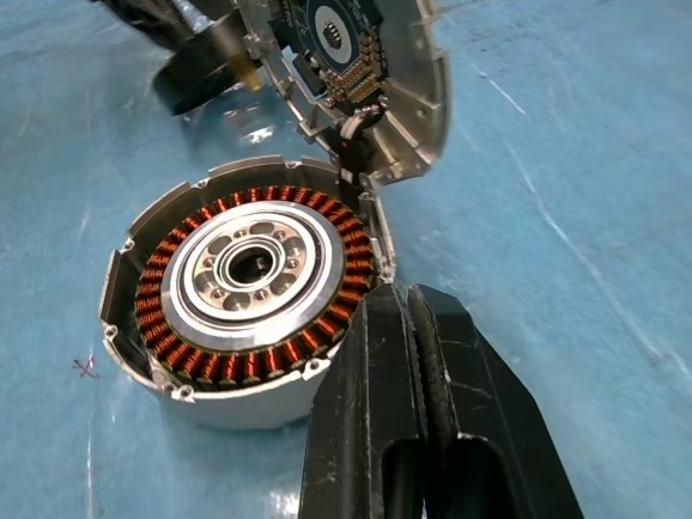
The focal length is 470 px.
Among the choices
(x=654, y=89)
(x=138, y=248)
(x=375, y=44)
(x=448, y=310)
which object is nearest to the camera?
(x=448, y=310)

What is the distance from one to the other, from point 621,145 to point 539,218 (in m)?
0.06

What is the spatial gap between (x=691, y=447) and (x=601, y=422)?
0.075ft

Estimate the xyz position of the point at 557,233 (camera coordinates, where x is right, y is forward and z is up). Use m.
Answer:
(0.080, 0.179, 0.010)

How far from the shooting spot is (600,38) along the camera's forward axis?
258mm

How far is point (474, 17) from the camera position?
290 millimetres

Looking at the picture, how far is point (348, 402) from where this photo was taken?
0.218ft

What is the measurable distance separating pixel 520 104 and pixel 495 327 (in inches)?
4.92

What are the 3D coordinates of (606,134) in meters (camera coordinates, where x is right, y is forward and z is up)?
(0.116, 0.208, 0.056)

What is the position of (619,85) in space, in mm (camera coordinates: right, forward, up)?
(135, 230, 86)

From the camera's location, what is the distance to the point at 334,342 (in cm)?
12.7

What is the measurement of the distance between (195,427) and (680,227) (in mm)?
187

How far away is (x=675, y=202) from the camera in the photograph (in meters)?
0.18

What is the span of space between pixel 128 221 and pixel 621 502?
211 millimetres

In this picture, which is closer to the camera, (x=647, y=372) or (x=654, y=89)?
(x=647, y=372)

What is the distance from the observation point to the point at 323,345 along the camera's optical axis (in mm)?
133

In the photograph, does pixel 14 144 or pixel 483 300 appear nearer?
pixel 483 300

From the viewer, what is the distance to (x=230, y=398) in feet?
0.40

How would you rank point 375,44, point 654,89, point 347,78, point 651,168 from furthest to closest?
point 654,89
point 651,168
point 347,78
point 375,44

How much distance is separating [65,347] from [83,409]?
0.03 metres

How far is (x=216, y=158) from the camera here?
23.6 centimetres

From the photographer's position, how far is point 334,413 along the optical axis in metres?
0.07

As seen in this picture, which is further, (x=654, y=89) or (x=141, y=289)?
(x=654, y=89)
